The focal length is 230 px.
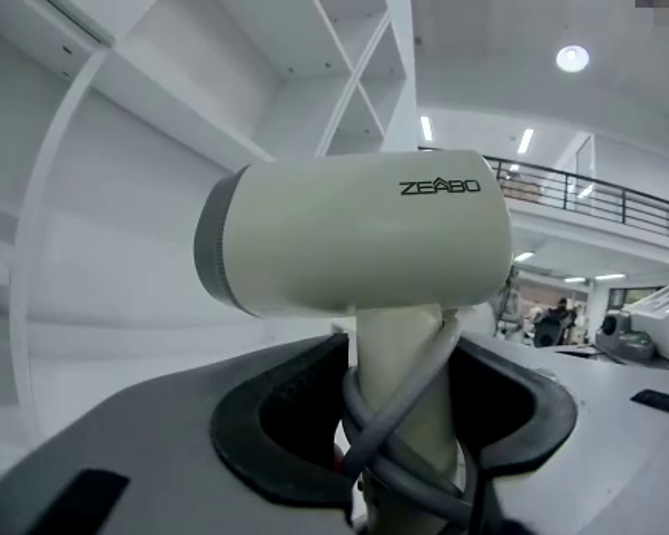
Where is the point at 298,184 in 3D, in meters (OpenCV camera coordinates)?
(-0.014, -0.030, 0.082)

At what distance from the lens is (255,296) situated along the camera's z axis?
0.297ft

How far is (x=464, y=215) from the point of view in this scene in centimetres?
6.6

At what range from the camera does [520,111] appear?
2.852 meters

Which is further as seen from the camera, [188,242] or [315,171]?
[188,242]

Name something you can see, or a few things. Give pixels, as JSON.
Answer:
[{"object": "grey cord", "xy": [389, 418]}]

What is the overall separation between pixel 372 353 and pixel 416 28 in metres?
5.400

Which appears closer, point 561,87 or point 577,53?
point 577,53

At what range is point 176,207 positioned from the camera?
49.4 cm

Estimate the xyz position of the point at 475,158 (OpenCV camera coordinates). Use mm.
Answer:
(52, -40, 70)

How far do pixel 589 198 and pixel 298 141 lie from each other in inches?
199.76

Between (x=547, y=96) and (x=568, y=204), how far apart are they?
2.189 metres

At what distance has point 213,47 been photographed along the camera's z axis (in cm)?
36.9

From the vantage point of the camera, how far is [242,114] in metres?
0.517

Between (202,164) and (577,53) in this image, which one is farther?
(577,53)

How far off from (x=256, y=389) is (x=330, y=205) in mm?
58

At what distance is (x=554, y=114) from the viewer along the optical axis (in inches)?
99.12

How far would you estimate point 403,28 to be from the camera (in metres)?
0.887
